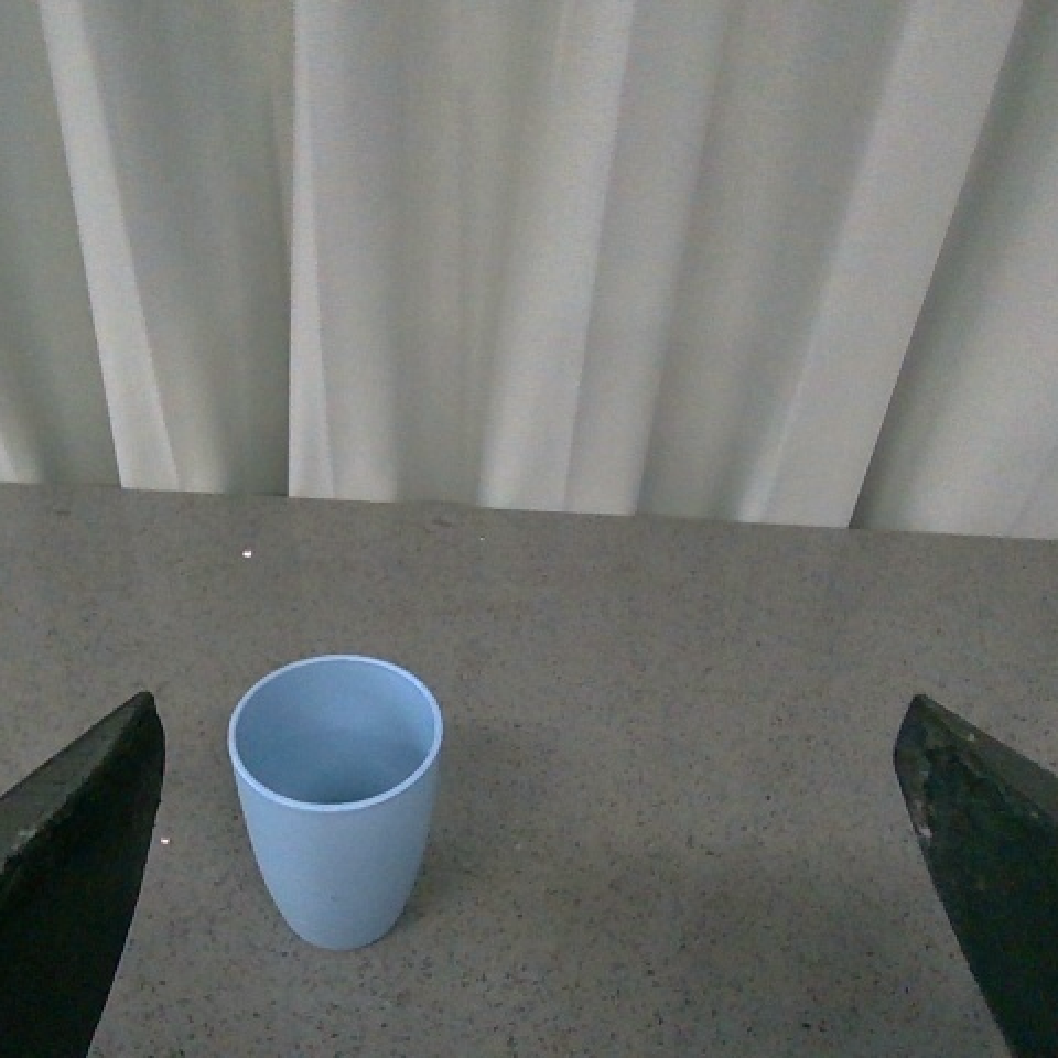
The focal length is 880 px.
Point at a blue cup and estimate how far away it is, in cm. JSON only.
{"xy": [336, 737], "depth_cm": 38.5}
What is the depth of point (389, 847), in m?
0.325
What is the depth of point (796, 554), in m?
0.645
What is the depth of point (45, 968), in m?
0.076
